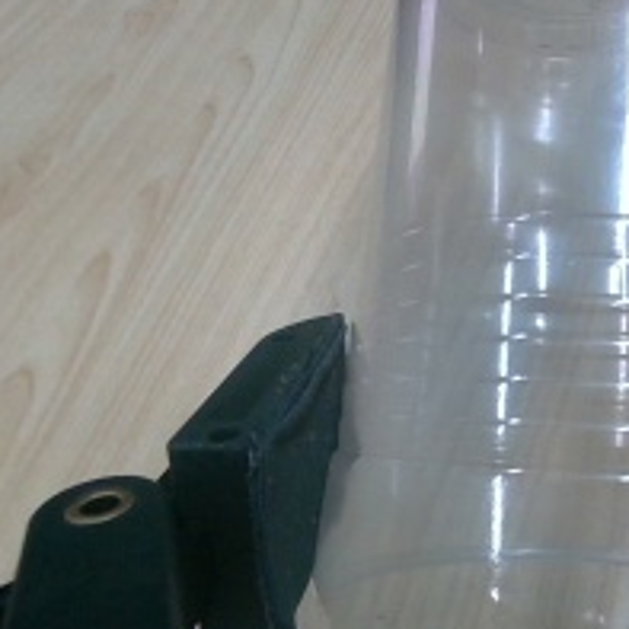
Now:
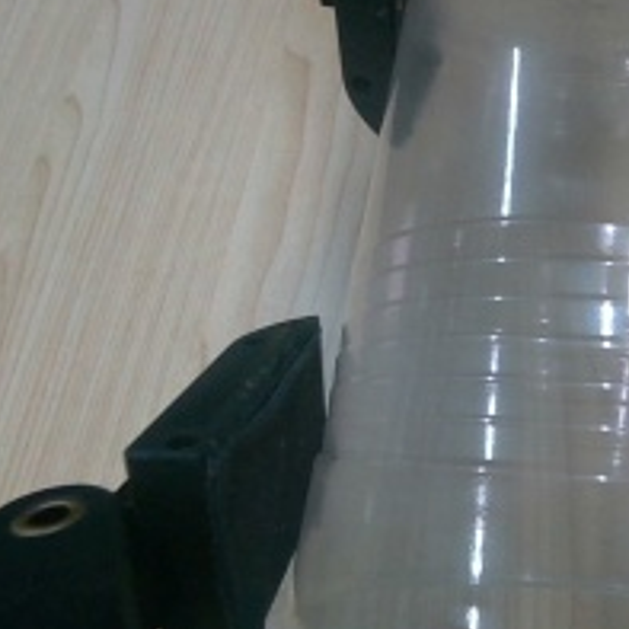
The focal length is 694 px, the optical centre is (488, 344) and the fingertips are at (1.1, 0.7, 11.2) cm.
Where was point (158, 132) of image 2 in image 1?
[322, 103]
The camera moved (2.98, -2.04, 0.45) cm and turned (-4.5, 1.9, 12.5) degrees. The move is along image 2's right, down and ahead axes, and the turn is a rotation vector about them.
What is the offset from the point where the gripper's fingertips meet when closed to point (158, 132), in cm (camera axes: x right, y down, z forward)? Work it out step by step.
Same point in image 1: (322, 103)
Lens distortion: small
Corrected for the turn = (322, 103) rotated by (4.5, -1.9, -12.5) degrees = (236, 84)
Parallax in x = 236 − 158 = 78 px
Pixels from centre = 236 − 488 = -252 px
Depth = (focal length × move right − pixels from centre × move ahead) ÷ parallax = (694 × 2.98 − (-252) × 0.45) ÷ 78 = (2068.12 − (-113.4)) ÷ 78 = 2181.52 ÷ 78 = 28.0 cm
Right of the camera ≈ -13.4 cm
Down from the camera ≈ -8.6 cm
Offset = (right, down, depth) − fingertips = (-13.4, -8.6, 28.0) − (1.1, 0.7, 11.2) = (-14.5, -9.3, 16.8) cm
Between the fingers? no
